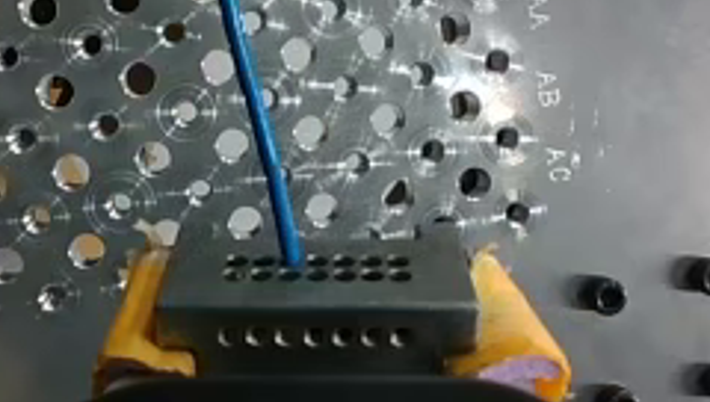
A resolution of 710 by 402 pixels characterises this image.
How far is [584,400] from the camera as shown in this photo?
9.66 inches

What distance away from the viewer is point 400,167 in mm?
228

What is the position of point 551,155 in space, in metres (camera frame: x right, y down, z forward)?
(0.051, -0.012, 0.234)

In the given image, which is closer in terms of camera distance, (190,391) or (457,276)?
(190,391)

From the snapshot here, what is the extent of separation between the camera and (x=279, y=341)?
0.112m

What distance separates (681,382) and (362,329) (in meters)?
0.166

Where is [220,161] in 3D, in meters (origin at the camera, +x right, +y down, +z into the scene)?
(-0.034, -0.010, 0.220)

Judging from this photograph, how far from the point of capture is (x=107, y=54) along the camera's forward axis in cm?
21.1

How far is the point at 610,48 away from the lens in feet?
0.764

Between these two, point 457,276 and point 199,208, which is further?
point 199,208

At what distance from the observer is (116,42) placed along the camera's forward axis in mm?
211

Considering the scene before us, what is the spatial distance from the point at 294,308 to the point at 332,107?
118 mm

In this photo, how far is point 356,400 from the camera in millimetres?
82

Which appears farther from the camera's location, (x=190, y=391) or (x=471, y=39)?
(x=471, y=39)

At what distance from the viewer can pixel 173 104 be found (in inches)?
8.50

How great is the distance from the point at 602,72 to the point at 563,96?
0.038 ft

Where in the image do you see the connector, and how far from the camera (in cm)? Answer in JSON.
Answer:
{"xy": [320, 314], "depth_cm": 11.0}
